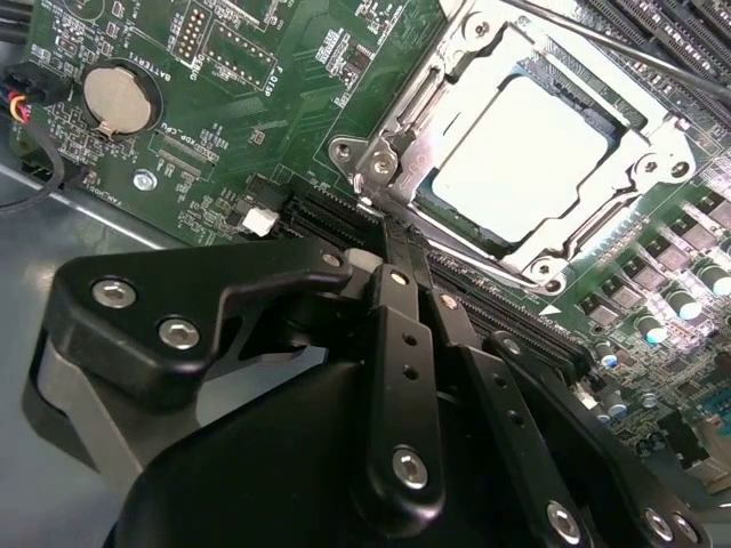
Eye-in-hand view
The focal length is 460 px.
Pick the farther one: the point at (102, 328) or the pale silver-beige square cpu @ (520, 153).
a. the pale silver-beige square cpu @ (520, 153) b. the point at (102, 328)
a. the pale silver-beige square cpu @ (520, 153)
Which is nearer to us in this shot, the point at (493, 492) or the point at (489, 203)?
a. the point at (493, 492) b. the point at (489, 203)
a. the point at (493, 492)
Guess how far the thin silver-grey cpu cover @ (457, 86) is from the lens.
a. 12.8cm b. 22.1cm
a. 12.8cm
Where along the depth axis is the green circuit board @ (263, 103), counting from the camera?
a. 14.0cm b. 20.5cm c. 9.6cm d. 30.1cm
a. 14.0cm
